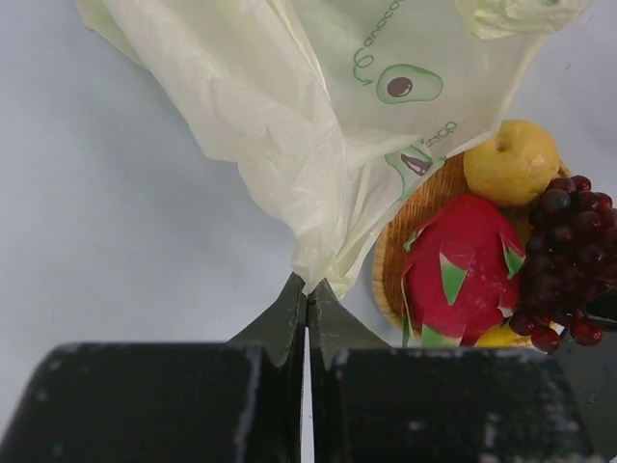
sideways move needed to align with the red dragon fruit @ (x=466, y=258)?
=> Right by 115 millimeters.
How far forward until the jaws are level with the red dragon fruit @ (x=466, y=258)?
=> 80 millimeters.
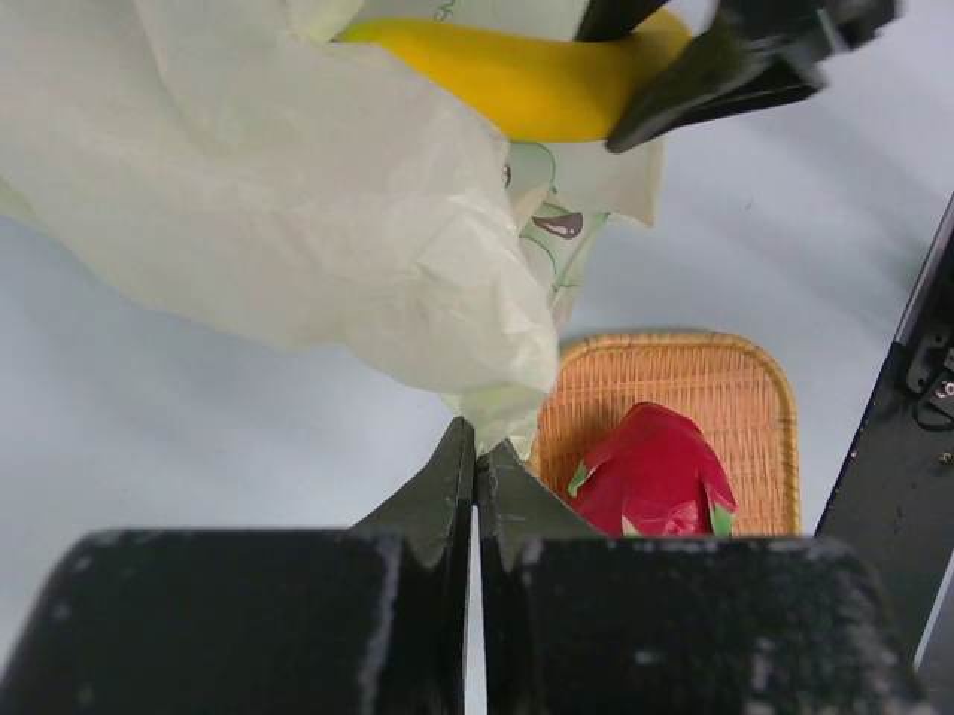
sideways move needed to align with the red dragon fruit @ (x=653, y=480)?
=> Right by 94 millimeters.
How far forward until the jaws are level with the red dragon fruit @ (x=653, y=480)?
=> 67 millimeters.
